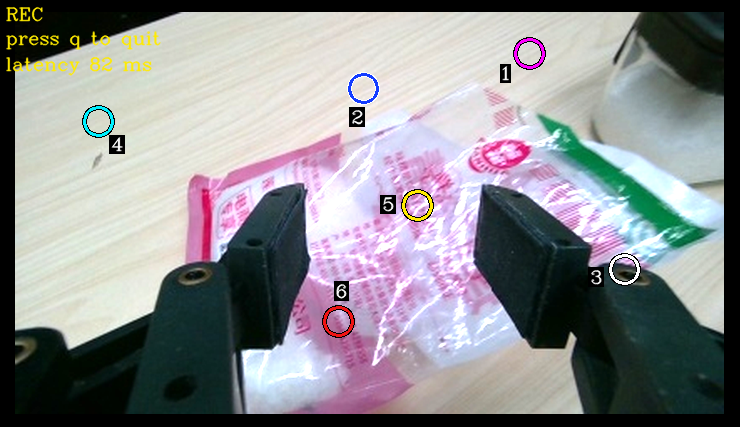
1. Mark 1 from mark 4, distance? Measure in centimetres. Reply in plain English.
37.4 cm or so.
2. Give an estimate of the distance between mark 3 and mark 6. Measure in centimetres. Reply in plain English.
roughly 11.1 cm
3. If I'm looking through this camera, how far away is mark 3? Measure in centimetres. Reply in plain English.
Close to 7.1 cm.
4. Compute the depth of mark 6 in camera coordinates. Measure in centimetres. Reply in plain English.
About 15.5 cm.
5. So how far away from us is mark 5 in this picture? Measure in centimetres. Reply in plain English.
The depth is 17.0 cm.
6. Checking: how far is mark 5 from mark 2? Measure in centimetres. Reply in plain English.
Roughly 16.7 cm.
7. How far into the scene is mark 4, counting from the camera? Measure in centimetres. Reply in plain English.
The camera is 30.8 cm from mark 4.
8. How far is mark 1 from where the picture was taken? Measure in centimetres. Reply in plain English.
The camera is 31.0 cm from mark 1.
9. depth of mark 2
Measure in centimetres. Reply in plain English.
Maybe 30.1 cm.
